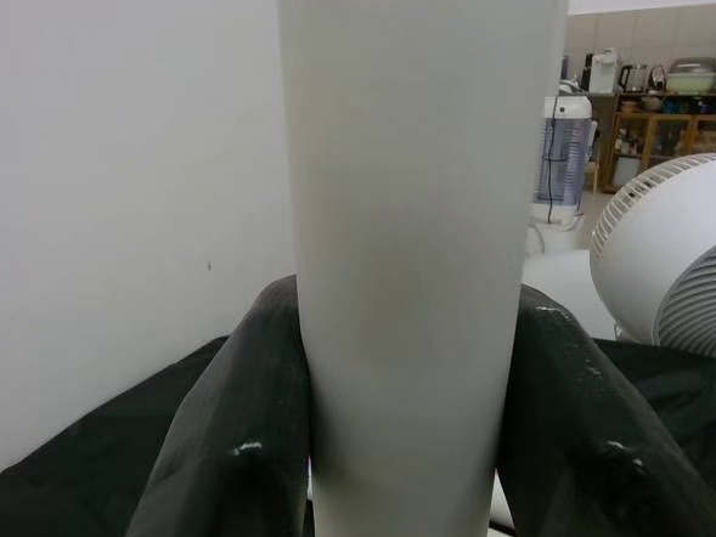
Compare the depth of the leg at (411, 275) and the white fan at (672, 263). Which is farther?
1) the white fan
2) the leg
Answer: 1
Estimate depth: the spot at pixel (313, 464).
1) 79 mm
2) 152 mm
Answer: 1
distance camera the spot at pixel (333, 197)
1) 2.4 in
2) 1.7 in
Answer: 1
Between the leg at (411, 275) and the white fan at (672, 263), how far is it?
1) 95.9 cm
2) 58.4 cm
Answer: 2
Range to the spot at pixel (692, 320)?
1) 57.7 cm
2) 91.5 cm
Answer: 1
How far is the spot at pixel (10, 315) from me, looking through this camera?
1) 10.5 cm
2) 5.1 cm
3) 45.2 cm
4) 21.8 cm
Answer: 3
